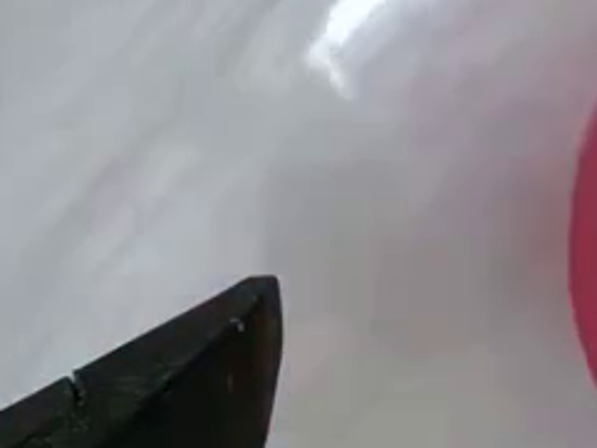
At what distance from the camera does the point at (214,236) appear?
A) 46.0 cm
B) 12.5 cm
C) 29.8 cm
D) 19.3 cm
D) 19.3 cm
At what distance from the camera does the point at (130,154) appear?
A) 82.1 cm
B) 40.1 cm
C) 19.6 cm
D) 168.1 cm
C) 19.6 cm
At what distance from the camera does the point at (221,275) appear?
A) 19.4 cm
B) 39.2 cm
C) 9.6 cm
A) 19.4 cm
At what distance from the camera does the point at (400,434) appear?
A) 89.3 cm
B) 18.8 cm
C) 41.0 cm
B) 18.8 cm
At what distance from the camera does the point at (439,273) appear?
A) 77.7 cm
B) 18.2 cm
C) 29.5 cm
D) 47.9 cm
B) 18.2 cm
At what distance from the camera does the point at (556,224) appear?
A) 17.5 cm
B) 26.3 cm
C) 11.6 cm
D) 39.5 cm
A) 17.5 cm
